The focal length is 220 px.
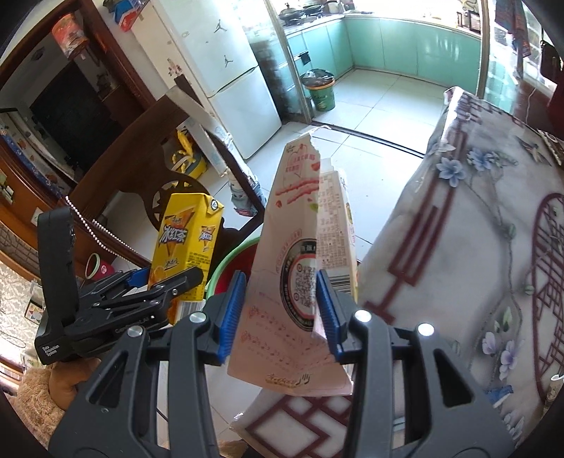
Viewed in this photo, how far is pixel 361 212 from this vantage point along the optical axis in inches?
43.92

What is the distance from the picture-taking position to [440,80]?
1.496 m

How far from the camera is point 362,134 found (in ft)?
4.733

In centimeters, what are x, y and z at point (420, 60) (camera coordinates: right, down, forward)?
(151.3, -173.3, 147.9)

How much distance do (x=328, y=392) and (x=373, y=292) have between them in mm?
157

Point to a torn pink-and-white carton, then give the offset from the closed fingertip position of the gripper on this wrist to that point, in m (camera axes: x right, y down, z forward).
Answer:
(293, 268), offset (0.005, -0.013, -0.023)

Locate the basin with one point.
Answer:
(236,261)

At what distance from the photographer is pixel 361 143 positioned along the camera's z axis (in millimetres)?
1391

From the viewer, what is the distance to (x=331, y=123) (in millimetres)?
1614

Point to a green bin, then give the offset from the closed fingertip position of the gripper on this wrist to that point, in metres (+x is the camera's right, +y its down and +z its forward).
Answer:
[321,92], offset (0.341, -1.126, 1.452)

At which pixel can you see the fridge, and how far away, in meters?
[229, 70], 1.157 meters

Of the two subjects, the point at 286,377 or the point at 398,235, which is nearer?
the point at 286,377

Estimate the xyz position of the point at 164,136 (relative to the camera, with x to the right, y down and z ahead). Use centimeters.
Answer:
(-26.3, -18.9, 41.1)

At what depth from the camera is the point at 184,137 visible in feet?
5.187

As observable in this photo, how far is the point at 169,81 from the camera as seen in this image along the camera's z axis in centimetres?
124.3

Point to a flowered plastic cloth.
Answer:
[476,247]

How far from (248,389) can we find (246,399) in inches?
2.24

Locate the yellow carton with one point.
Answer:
[187,243]

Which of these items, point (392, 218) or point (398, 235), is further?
point (392, 218)

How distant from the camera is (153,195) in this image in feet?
1.471

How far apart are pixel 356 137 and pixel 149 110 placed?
141.1cm

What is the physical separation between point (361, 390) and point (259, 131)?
175.1 cm
